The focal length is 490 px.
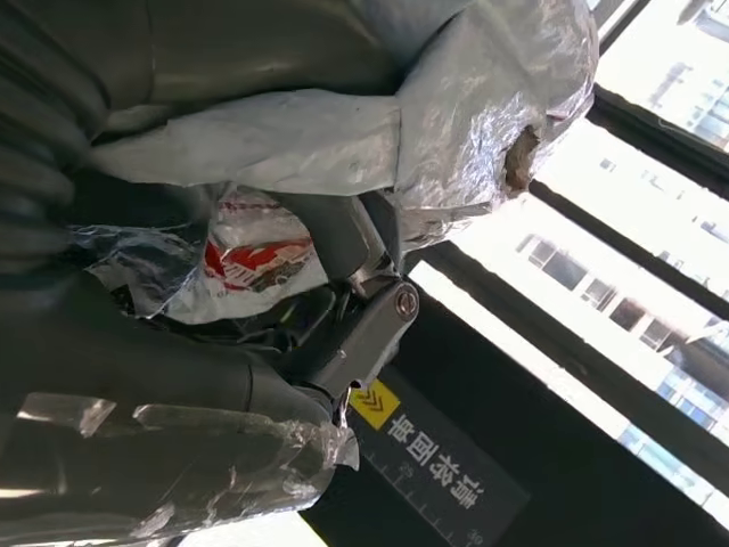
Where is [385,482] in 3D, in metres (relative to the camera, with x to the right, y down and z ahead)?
(0.011, 0.110, 0.255)

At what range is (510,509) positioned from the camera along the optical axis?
9.21 inches

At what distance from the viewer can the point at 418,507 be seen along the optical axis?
0.247 m

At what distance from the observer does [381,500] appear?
0.254 m

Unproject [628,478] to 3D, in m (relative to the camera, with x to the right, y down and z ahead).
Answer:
(0.125, 0.097, 0.223)

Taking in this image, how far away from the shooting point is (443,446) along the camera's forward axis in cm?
25.1

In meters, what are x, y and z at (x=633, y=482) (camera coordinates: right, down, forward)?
(0.127, 0.099, 0.223)

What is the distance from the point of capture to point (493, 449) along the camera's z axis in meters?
0.243

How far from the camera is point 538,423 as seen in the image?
0.787ft

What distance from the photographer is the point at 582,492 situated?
22.7cm

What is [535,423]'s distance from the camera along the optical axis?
240 mm

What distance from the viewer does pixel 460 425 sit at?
0.251m
